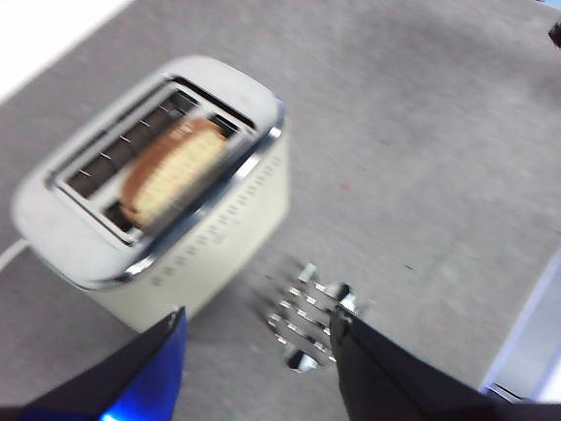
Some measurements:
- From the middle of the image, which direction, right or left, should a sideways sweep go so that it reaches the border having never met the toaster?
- Right
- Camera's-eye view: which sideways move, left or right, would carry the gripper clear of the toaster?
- Right
